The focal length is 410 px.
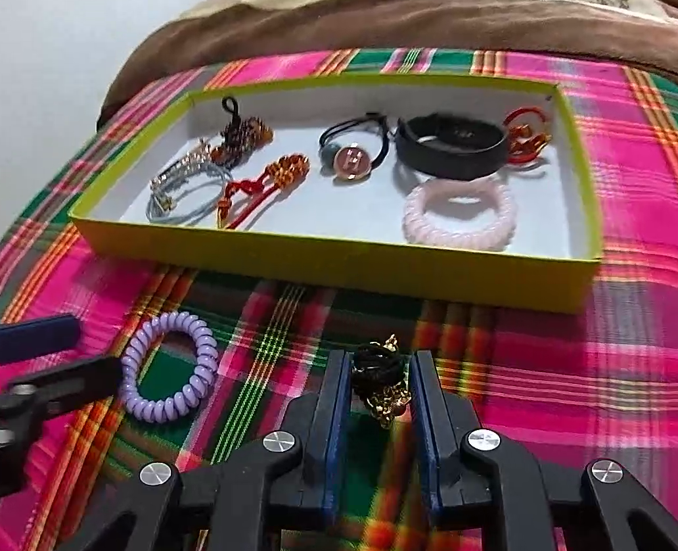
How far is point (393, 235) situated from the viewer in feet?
0.61

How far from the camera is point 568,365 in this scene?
13.1 cm

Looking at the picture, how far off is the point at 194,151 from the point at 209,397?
18.2cm

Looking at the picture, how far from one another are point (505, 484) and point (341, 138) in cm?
23.0

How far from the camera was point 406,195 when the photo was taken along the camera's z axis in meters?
0.20

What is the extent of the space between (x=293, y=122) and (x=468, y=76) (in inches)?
5.01

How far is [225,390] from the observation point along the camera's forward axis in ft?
0.51

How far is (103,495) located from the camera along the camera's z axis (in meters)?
0.13

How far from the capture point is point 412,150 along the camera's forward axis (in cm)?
19.8

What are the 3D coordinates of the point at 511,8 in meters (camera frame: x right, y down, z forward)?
(0.315, -0.505, 0.591)

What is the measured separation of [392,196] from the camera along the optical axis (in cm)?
20.5

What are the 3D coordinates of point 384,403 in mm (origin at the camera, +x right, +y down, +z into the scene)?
(14, 41, 124)

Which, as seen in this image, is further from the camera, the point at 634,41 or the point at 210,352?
the point at 634,41

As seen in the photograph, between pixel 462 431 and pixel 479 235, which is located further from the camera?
pixel 479 235

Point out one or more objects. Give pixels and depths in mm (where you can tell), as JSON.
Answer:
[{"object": "yellow-green tray", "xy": [353, 267], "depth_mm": 159}, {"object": "brown blanket", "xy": [478, 4], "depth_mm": 612}, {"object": "purple spiral hair tie", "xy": [169, 374]}]

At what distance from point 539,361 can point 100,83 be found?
1.77m

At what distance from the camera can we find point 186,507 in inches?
2.55

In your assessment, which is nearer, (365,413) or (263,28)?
(365,413)
